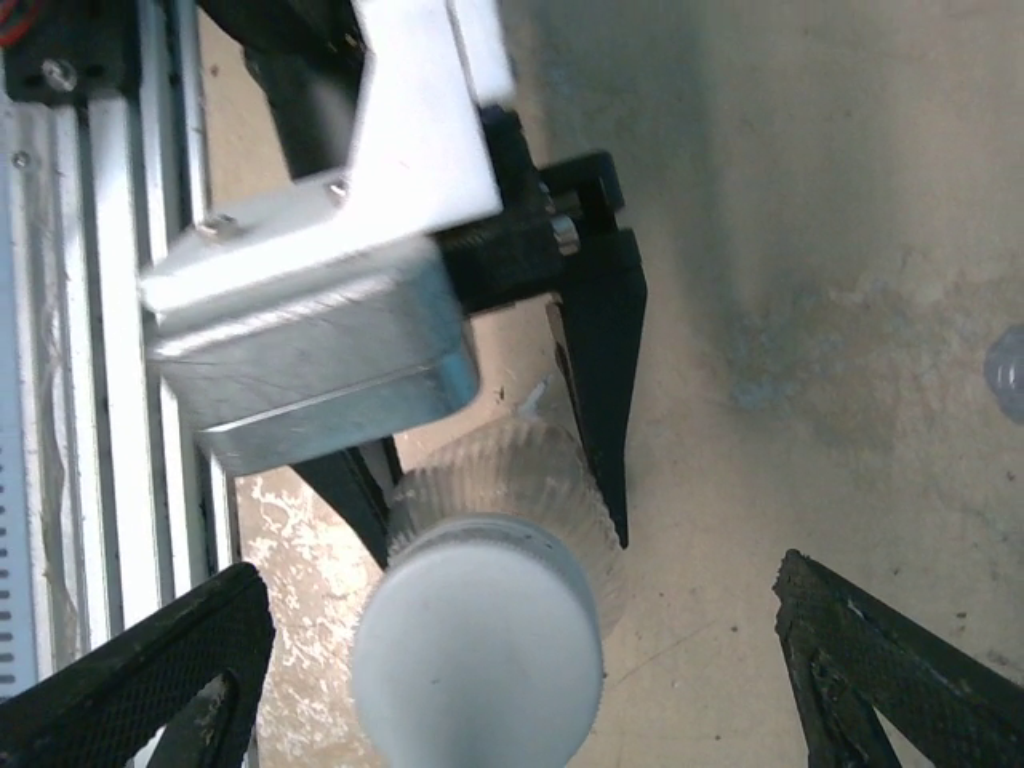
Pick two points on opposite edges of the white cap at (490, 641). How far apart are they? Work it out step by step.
Physical size ≈ 3.7 cm
Endpoints: (356, 641), (599, 641)
Size in pixels = 599 − 356 = 243 px
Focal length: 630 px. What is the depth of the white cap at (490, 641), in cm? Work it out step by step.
Distance = focal length × physical size ÷ size in pixels = 630 × 3.7 ÷ 243 = 9.6 cm
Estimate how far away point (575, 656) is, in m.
0.092
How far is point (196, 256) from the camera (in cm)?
8.6
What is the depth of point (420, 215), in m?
0.083
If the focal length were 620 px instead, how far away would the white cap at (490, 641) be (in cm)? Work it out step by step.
Distance = focal length × physical size ÷ size in pixels = 620 × 3.7 ÷ 243 = 9.4 cm
